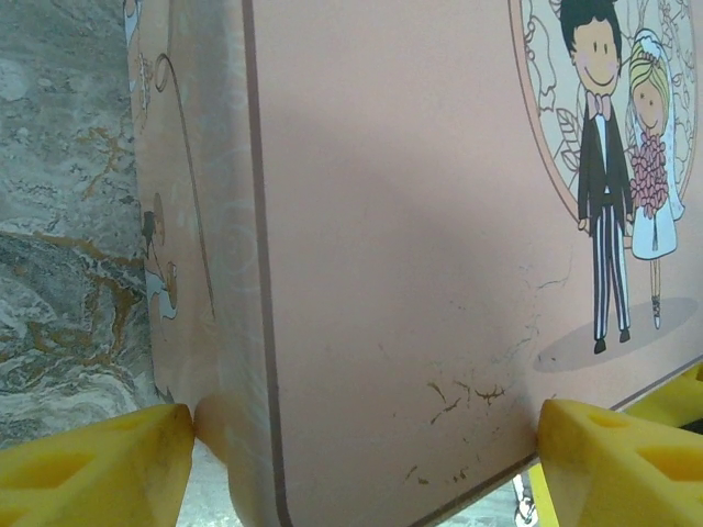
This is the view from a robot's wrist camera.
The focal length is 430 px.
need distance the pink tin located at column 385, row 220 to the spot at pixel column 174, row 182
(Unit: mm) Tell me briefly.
roughly 45mm
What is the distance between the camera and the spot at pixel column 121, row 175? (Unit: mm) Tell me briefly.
Roughly 123mm from the viewpoint.
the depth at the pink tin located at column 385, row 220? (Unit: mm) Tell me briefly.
Roughly 75mm from the viewpoint.
